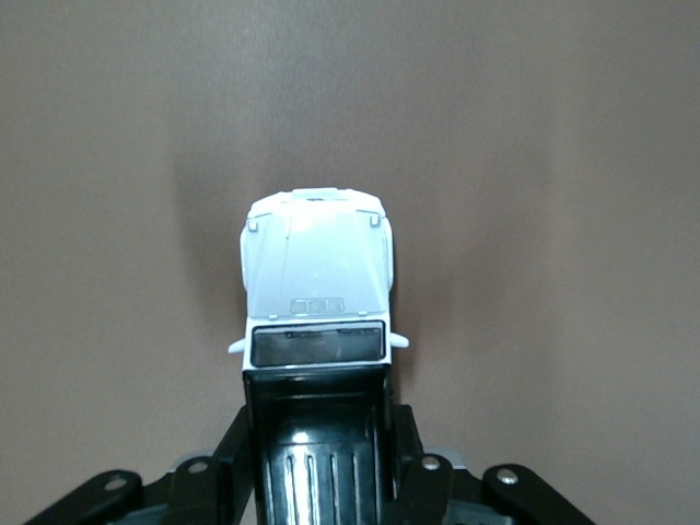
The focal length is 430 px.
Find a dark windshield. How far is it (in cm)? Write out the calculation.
Location: (339, 341)
Edge pixels: (252, 347), (382, 340)
Size in pixels = √((382 - 252)² + (347 - 340)²) = 130 px
Actual size ≈ 3.9 cm
Depth = focal length × actual size / size in pixels = 430 × 3.9 / 130 = 12.9 cm
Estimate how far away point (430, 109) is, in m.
0.159
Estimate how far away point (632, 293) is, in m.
0.173
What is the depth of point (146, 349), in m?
0.170
